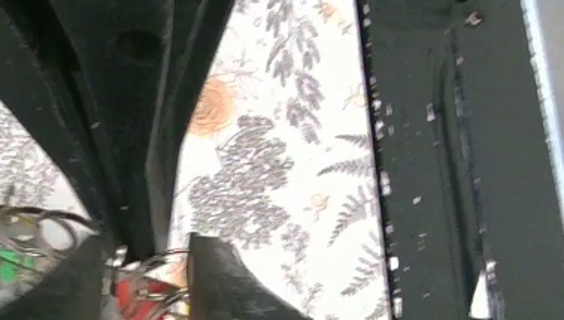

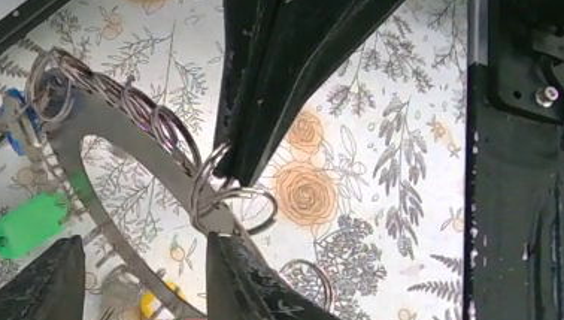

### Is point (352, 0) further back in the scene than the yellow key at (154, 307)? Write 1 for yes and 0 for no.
0

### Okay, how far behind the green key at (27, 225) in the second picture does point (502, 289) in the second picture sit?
by 0.119 m

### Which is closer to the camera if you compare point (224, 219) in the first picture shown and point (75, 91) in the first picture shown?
Point (75, 91) in the first picture shown.

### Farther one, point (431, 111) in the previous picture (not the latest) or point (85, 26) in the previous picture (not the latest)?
Point (431, 111) in the previous picture (not the latest) is deeper.

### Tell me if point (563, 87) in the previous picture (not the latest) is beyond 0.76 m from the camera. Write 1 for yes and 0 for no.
0

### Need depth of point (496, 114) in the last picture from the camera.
0.474 m or so.

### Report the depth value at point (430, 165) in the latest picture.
0.441 m or so.

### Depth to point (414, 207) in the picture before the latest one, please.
It's about 0.416 m away.

